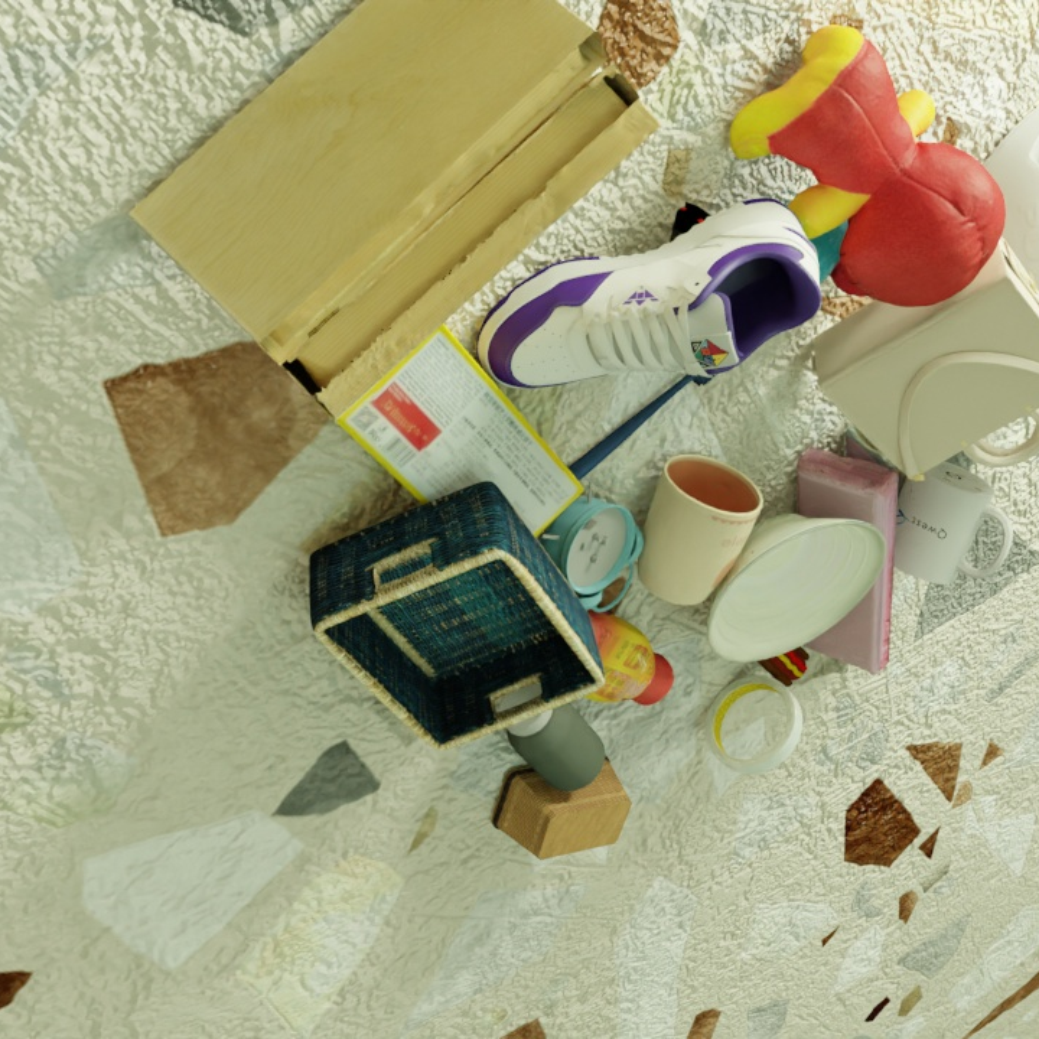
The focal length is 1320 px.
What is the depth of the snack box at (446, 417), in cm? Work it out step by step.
Endpoints: (394, 369), (538, 534)
Physical size ≈ 15.1 cm
Apparent size = √((538 − 394)² + (534 − 369)²) = 219 px
Distance = focal length × physical size ÷ apparent size = 1320 × 15.1 ÷ 219 = 91.0 cm
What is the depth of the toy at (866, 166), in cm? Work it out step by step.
Endpoints: (790, 77), (961, 290)
Physical size ≈ 19.8 cm
Apparent size = √((961 − 790)² + (290 − 77)²) = 273 px
Distance = focal length × physical size ÷ apparent size = 1320 × 19.8 ÷ 273 = 95.7 cm
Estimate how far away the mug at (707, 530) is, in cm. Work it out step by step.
Endpoints: (722, 462), (670, 603)
Physical size ≈ 12.4 cm
Apparent size = √((722 − 670)² + (603 − 462)²) = 150 px
Distance = focal length × physical size ÷ apparent size = 1320 × 12.4 ÷ 150 = 109.1 cm
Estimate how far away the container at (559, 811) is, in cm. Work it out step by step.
Endpoints: (494, 810), (629, 810)
Physical size ≈ 11.9 cm
Apparent size = 629 − 494 = 135 px
Distance = focal length × physical size ÷ apparent size = 1320 × 11.9 ÷ 135 = 116.4 cm
